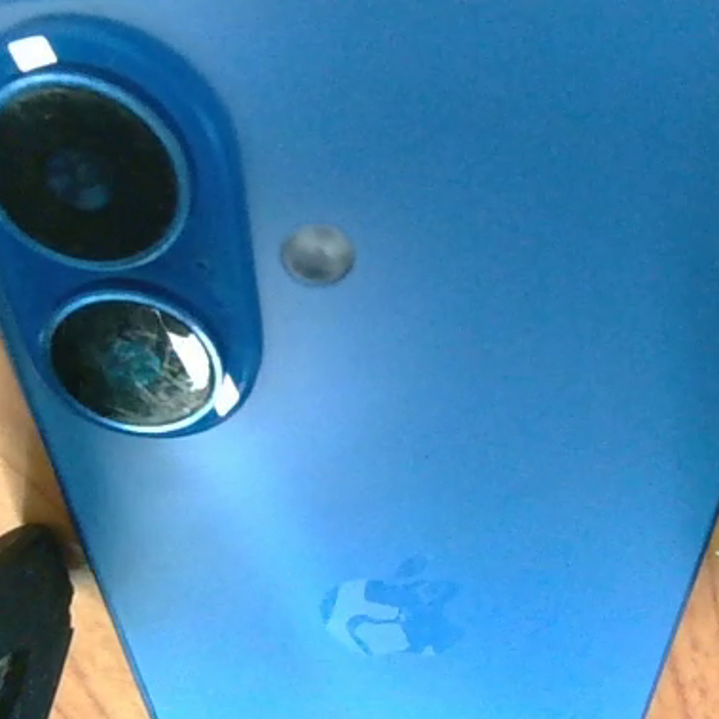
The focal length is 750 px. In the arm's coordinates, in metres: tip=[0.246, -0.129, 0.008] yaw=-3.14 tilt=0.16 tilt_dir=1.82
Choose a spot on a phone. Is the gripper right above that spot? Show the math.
Phone: pixel (387, 272)
Where the gripper would land: (402, 569)
Offset right in the image: about -0.001 m
Offset up in the image: about 0.048 m
Image right, in the arm's axes = (cos(yaw), sin(yaw)) = (cos(-3.14), sin(-3.14)) = (-1.000, -0.002)
Image up, in the arm's axes = (-sin(yaw), cos(yaw)) = (0.002, -1.000)
Move = offset right * image right + offset up * image up = -0.001 * (-1.000, -0.002) + 0.048 * (0.002, -1.000) = (0.001, -0.048) m
Goal = tip + move = (0.246, -0.129) + (0.001, -0.048) = (0.247, -0.177) m
Length of the move = sqrt(0.001^2 + (-0.048)^2) = 0.048 m
Lined up (within 0.02 m)? 0.048 >= 0.02, so no
